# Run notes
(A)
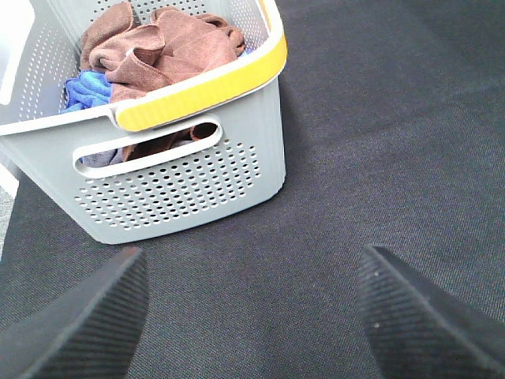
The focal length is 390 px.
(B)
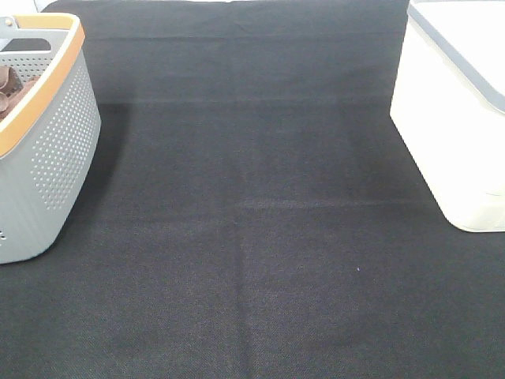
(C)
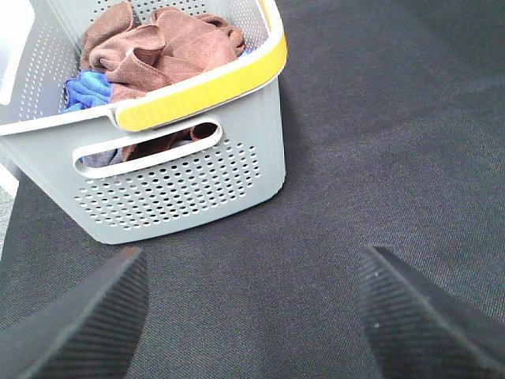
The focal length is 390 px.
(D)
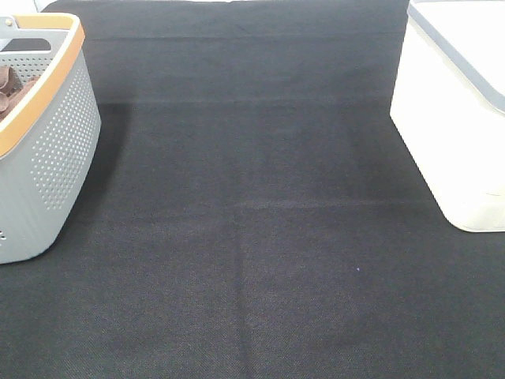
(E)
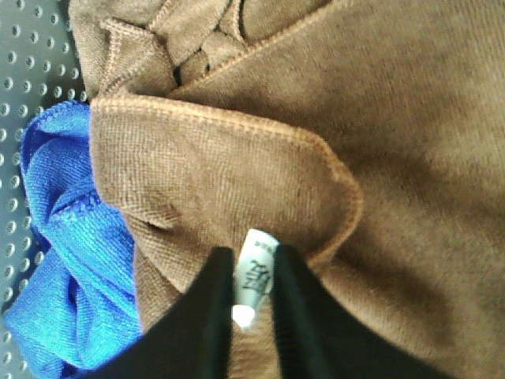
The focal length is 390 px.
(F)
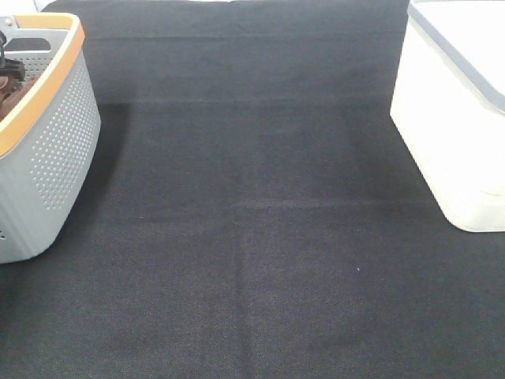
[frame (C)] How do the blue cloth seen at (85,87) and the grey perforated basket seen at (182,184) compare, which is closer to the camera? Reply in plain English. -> Between the blue cloth seen at (85,87) and the grey perforated basket seen at (182,184), the one that comes first in depth is the grey perforated basket.
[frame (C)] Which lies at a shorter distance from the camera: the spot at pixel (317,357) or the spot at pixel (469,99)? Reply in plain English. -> Comparing the spot at pixel (317,357) with the spot at pixel (469,99), the nearer to the camera is the spot at pixel (317,357).
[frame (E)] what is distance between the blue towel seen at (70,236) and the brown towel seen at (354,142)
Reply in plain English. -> The direct distance between the blue towel seen at (70,236) and the brown towel seen at (354,142) works out to 11.2 cm.
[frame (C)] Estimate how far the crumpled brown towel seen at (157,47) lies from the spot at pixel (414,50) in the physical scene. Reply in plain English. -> Going straight from the spot at pixel (414,50) to the crumpled brown towel seen at (157,47) covers 36.2 cm.
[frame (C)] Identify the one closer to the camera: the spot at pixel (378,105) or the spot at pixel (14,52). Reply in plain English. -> Measured from the camera, the closer of the spot at pixel (378,105) and the spot at pixel (14,52) is the spot at pixel (14,52).
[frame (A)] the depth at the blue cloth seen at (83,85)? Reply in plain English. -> The distance between the lens and the blue cloth seen at (83,85) is 48.5 cm.
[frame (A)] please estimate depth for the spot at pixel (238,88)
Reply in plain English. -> The spot at pixel (238,88) appears at a camera distance of 29.7 cm.
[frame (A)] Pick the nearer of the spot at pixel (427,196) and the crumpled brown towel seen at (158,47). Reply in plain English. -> Between the spot at pixel (427,196) and the crumpled brown towel seen at (158,47), the one closer to the camera is the spot at pixel (427,196).
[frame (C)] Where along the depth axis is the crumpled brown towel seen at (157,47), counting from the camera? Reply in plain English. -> From where the picture was taken, the crumpled brown towel seen at (157,47) is about 47.4 cm away.
